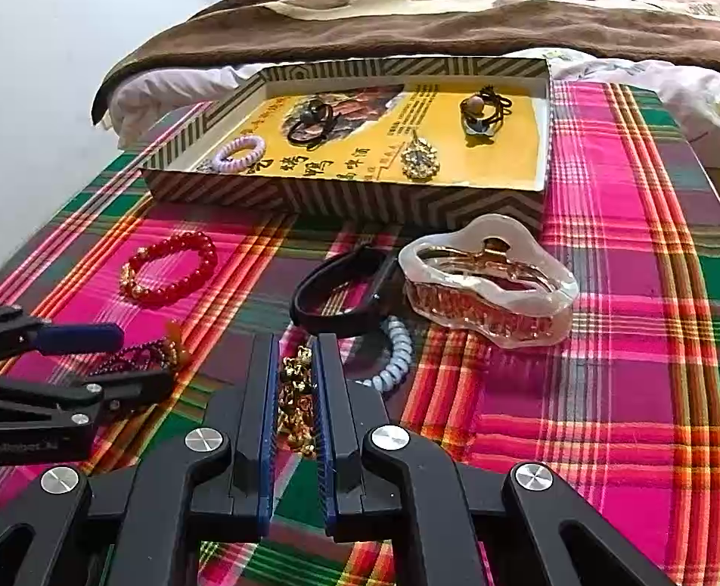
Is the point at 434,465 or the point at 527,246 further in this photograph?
the point at 527,246

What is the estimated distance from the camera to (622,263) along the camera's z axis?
0.789 ft

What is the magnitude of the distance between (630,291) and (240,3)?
3.716ft

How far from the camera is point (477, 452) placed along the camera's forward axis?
186 millimetres

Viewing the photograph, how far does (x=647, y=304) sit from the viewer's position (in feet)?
0.714

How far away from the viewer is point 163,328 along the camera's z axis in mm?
265

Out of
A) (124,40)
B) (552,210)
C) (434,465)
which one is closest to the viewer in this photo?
(434,465)

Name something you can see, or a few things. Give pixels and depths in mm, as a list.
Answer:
- brown blanket (482, 11): 764 mm

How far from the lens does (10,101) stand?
105.5 centimetres

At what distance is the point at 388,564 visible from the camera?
6.20 inches

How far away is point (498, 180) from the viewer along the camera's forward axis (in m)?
0.313

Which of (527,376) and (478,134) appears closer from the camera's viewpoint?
(527,376)

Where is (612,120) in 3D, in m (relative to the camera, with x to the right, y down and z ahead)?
(0.231, -0.141, 0.350)

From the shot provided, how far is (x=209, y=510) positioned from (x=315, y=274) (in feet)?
0.649

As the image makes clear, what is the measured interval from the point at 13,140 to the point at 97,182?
1084mm

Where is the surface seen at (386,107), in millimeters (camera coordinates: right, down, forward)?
(28, -175, 422)

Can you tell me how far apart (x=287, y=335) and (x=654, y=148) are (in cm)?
31.9

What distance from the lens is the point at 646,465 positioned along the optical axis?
16.1 cm
